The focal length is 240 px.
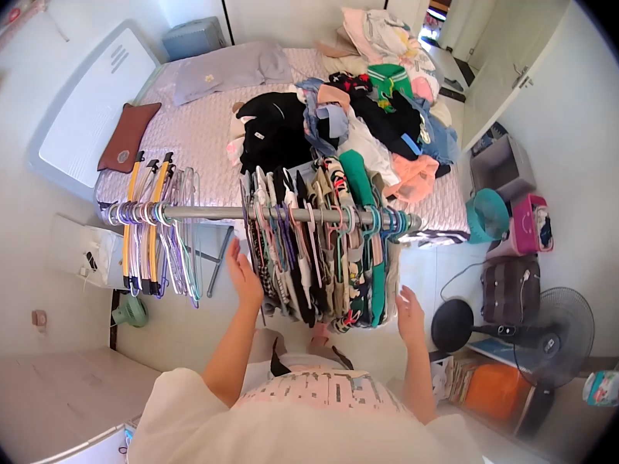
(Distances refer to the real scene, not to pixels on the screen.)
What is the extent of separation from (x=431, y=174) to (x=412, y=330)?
746 mm

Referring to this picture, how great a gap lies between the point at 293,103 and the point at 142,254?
2.501 feet

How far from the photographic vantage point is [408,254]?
1.397 metres

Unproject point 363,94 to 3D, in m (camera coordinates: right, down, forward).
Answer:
(0.242, -0.601, 0.897)

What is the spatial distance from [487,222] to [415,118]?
912 mm

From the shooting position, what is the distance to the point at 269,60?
1.060 metres

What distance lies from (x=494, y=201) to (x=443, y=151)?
590 millimetres

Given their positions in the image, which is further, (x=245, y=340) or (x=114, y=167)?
(x=114, y=167)

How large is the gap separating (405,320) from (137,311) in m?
1.313

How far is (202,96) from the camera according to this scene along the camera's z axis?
1.042 m

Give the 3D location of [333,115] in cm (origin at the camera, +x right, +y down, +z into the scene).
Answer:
(9.3, -42.5, 79.7)

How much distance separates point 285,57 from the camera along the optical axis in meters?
1.109

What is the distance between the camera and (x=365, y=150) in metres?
0.885

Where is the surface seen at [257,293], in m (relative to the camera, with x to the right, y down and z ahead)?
(-0.106, 0.126, 0.466)

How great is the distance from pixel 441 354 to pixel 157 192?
1.563 meters

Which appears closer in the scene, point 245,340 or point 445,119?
point 245,340

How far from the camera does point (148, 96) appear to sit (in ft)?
3.507

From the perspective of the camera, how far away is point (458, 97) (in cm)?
160.5

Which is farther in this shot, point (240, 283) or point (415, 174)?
point (415, 174)

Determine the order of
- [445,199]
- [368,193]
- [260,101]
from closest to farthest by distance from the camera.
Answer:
[368,193] < [260,101] < [445,199]

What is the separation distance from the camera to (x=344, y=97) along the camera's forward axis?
854 mm

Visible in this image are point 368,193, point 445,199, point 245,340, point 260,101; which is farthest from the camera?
point 445,199

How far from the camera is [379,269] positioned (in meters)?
0.514
